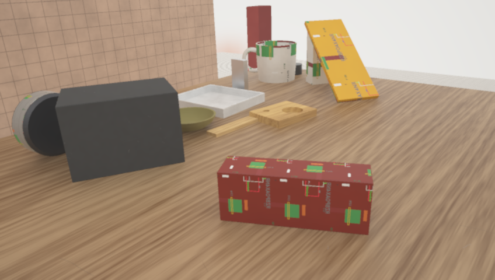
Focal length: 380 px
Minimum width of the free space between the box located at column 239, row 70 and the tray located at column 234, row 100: 1 centimetre
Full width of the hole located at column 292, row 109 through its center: 4 centimetres
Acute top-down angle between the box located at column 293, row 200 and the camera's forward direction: 76 degrees
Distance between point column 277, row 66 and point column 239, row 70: 13 centimetres
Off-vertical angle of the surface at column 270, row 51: 1 degree
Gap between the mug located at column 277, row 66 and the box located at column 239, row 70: 10 centimetres
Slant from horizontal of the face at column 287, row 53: 88 degrees
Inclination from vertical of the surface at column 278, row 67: 4 degrees
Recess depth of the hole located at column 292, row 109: 1 centimetre
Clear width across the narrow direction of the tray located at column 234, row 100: 12 centimetres
